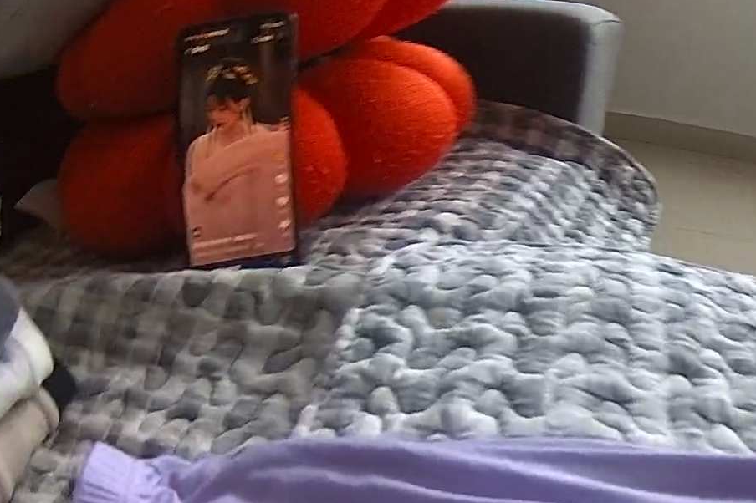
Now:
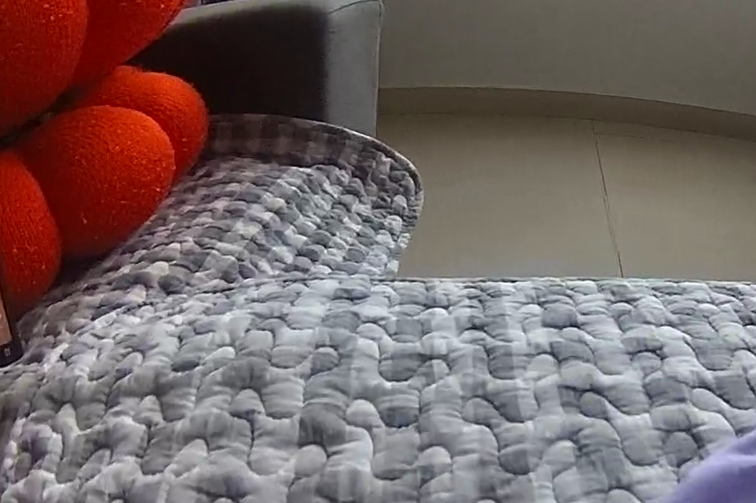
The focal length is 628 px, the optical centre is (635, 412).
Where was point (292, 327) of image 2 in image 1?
[637, 282]
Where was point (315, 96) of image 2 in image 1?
[569, 98]
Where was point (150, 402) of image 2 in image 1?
[515, 317]
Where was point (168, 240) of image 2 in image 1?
[449, 197]
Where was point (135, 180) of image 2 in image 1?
[427, 135]
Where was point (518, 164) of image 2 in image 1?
[689, 196]
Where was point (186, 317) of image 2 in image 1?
[522, 257]
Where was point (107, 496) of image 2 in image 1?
[481, 385]
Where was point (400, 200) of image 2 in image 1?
[640, 206]
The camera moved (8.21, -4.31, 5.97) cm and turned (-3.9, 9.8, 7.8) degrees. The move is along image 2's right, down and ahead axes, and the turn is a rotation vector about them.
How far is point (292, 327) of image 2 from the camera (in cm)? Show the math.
In image 1: (637, 282)
Lens distortion: too large to triangulate
Estimated depth ≈ 22.7 cm
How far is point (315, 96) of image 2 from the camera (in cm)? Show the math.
In image 1: (569, 98)
Lens distortion: too large to triangulate
Estimated depth ≈ 43.9 cm
